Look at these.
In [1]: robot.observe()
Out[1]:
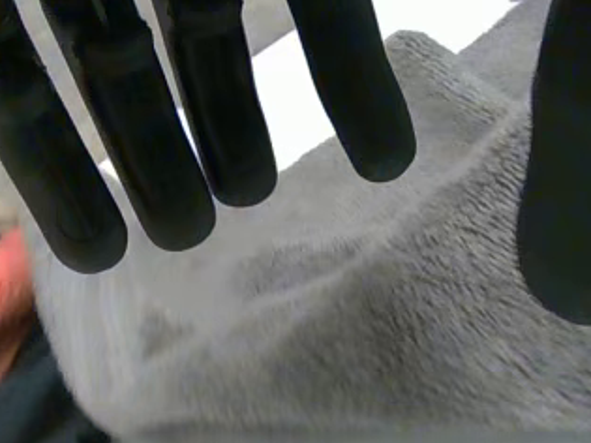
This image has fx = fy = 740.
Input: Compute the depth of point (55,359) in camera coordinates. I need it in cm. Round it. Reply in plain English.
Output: Along the camera's viewing axis, point (55,359) is 32 cm out.
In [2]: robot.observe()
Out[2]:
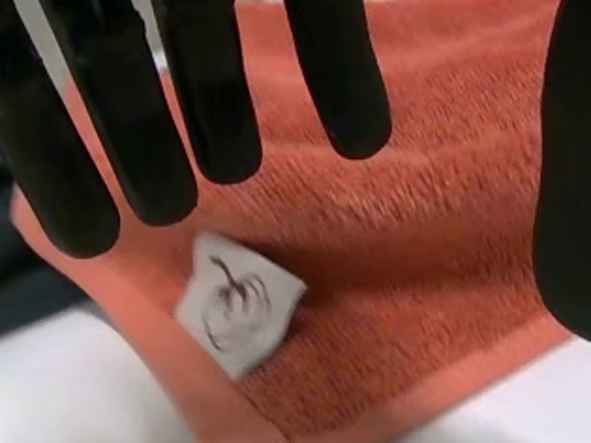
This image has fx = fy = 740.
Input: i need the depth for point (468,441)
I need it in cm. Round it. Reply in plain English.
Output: From the lens, point (468,441) is about 16 cm away.
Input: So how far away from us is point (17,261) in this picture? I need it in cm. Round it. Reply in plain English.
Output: Seen from the camera, point (17,261) lies at a depth of 29 cm.
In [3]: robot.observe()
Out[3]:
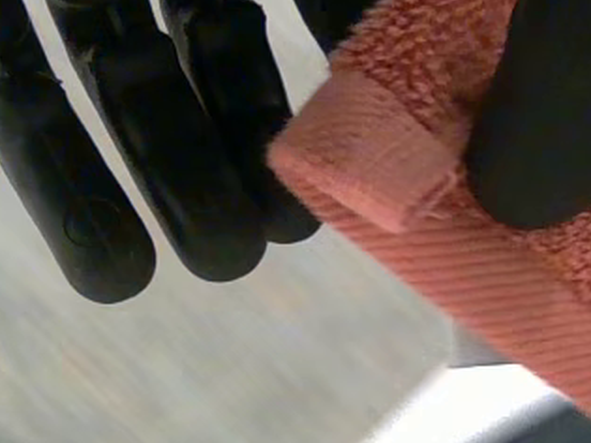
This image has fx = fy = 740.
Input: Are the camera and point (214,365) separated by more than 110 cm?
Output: no
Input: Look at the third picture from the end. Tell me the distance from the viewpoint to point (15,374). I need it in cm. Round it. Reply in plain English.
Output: The camera depth at point (15,374) is 32 cm.
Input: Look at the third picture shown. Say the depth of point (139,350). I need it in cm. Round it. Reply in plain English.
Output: Point (139,350) lies at roughly 59 cm from the camera.
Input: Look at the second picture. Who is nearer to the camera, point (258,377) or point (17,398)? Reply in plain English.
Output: Weighing point (258,377) against point (17,398) for camera distance, the nearer is point (258,377).
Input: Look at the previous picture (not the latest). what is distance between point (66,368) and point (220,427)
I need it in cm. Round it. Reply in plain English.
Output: The distance separating point (66,368) and point (220,427) is roughly 8 cm.
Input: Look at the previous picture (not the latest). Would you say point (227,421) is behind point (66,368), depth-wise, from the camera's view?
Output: no
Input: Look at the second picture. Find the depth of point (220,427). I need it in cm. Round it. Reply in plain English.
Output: Along the camera's viewing axis, point (220,427) is 19 cm out.
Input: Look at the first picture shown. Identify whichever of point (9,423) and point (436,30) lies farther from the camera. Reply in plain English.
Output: Given point (9,423) and point (436,30), the farther one from the lens is point (436,30).
